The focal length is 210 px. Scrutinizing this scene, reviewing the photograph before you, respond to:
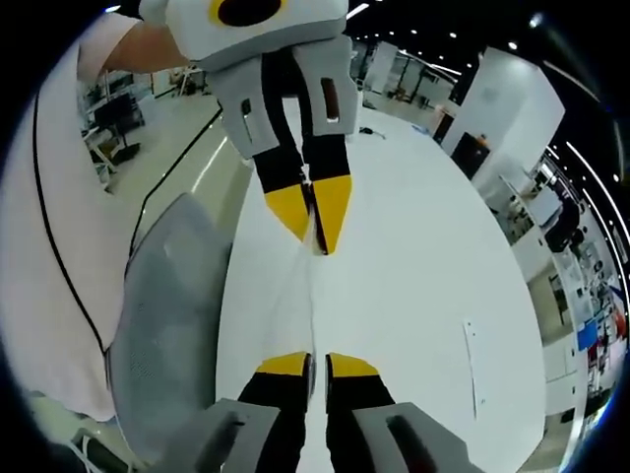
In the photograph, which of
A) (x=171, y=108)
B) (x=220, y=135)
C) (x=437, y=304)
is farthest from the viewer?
(x=171, y=108)

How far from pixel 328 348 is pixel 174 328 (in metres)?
0.269

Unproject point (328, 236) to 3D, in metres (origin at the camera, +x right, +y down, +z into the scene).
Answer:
(0.007, -0.009, 0.117)

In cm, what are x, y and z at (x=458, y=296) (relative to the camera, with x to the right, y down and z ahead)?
(39.6, 12.1, 47.4)

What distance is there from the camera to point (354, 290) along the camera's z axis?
0.429 meters

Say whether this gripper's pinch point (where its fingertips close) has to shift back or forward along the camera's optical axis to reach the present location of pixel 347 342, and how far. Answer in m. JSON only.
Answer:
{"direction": "forward", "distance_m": 0.236}

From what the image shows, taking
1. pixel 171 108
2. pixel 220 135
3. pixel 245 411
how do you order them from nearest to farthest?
pixel 245 411
pixel 220 135
pixel 171 108

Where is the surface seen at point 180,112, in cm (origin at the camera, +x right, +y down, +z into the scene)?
(-281.7, -290.7, 289.0)

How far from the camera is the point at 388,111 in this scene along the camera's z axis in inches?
151.32

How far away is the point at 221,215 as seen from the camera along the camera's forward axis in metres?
1.721

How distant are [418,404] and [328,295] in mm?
312

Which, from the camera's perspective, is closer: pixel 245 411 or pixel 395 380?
pixel 245 411

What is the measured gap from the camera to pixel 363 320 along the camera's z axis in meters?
0.394

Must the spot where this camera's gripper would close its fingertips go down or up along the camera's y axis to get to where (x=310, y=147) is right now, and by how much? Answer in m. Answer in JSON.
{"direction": "up", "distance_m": 0.109}

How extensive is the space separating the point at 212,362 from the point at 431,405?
45.2 cm

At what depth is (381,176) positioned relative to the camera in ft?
2.336

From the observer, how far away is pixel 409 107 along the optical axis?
436.6 cm

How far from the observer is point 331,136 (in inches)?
3.65

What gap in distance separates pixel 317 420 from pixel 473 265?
2.147 feet

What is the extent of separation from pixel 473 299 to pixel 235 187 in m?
2.120

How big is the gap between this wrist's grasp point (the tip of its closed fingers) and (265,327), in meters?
0.258

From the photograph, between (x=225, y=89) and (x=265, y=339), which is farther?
(x=265, y=339)

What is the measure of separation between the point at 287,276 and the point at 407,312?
10.78 inches

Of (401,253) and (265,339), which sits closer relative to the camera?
(265,339)

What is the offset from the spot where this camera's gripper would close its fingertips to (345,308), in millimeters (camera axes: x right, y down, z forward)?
(46, 57, 274)

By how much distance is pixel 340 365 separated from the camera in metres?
0.088

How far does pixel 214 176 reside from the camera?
199.1 centimetres
